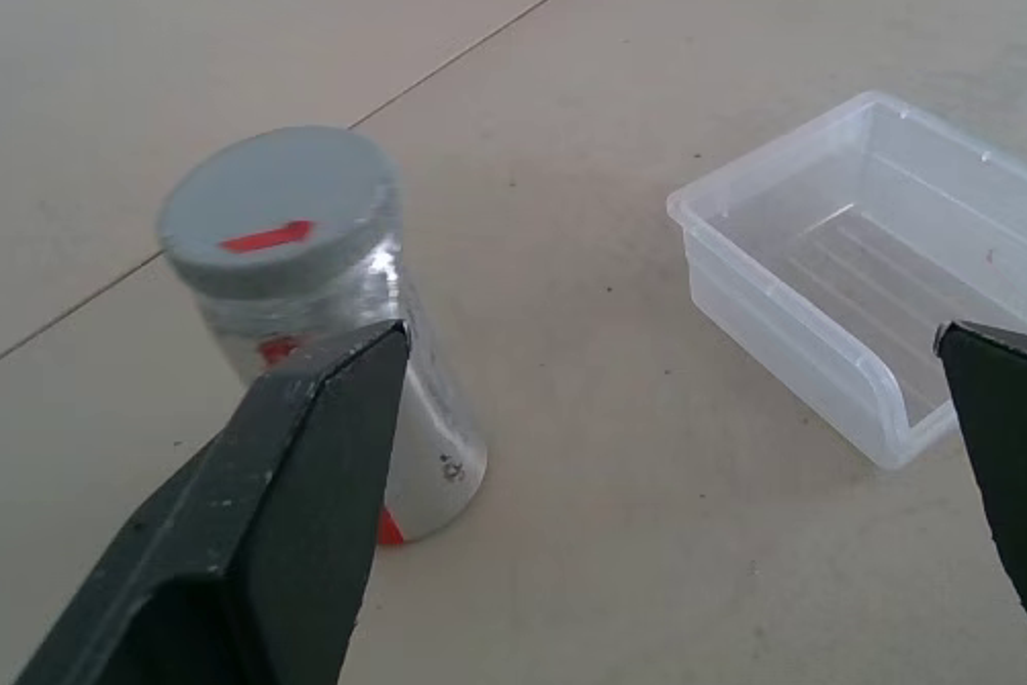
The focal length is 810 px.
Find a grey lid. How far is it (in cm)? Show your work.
Pixel: (275, 215)
Edges: (172, 264), (388, 161)
Size in pixels = √((388 - 172)² + (264 - 161)²) = 239 px
Real size ≈ 4.7 cm
Distance = focal length × real size / size in pixels = 810 × 4.7 / 239 = 15.9 cm
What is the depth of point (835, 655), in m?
0.193
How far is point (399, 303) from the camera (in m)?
0.180
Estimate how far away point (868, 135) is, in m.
0.284
